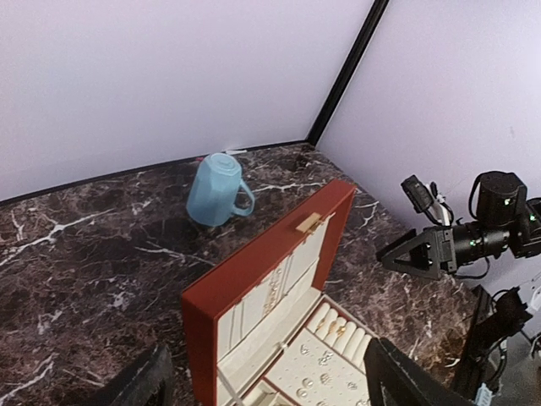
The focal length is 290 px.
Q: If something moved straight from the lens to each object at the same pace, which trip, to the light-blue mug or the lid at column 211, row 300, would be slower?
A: the light-blue mug
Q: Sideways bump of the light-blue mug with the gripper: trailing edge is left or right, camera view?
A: right
